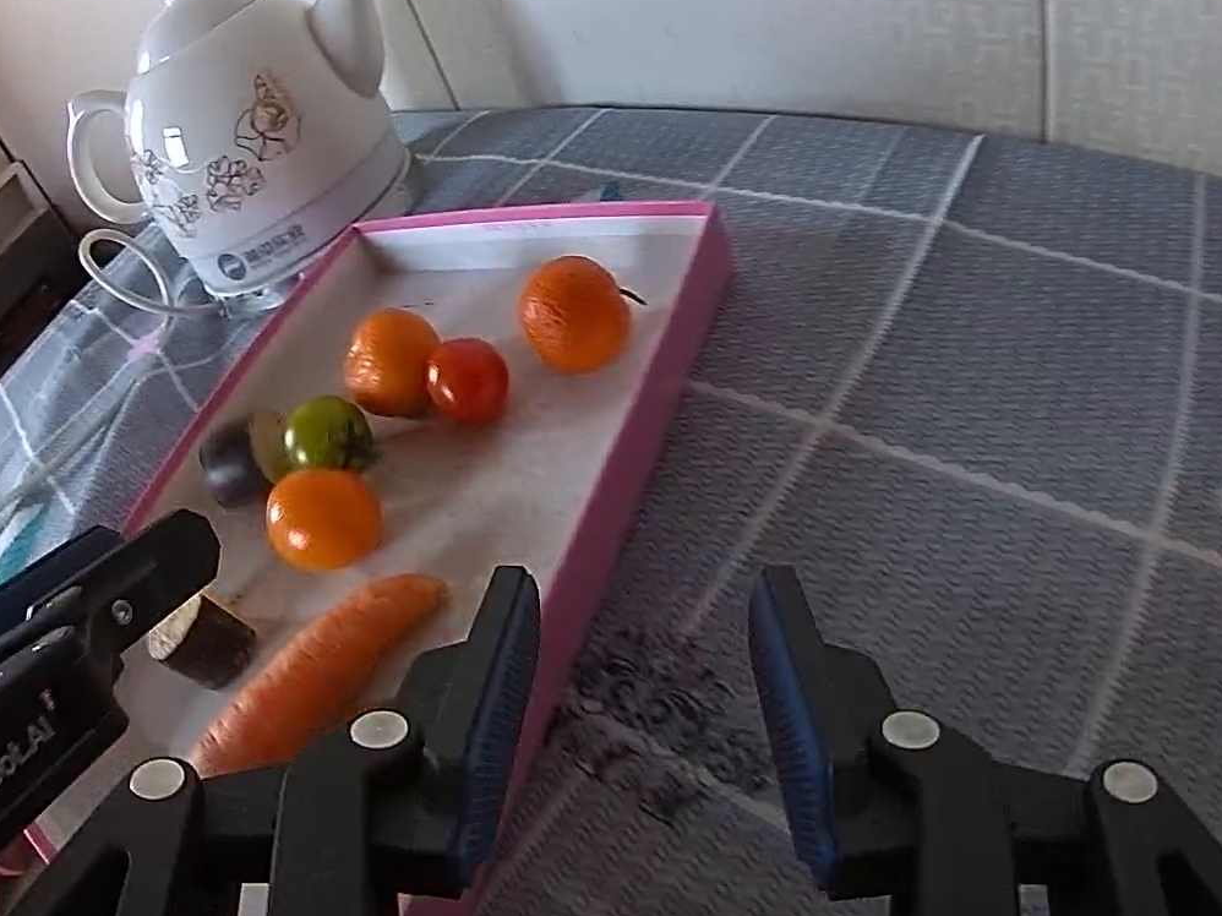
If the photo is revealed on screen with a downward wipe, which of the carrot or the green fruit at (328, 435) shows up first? the green fruit
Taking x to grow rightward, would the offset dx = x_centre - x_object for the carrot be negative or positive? positive
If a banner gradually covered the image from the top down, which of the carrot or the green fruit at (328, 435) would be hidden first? the green fruit
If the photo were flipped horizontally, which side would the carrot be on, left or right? right
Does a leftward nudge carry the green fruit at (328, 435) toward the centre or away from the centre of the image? away from the centre
